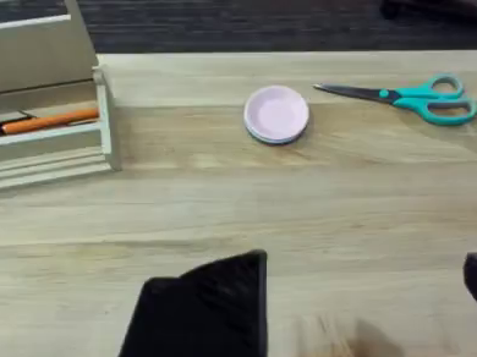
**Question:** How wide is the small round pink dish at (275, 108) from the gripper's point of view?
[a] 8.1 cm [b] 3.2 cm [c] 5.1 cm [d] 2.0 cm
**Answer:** [a]

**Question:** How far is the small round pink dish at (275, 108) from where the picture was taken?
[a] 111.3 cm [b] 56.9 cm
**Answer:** [b]

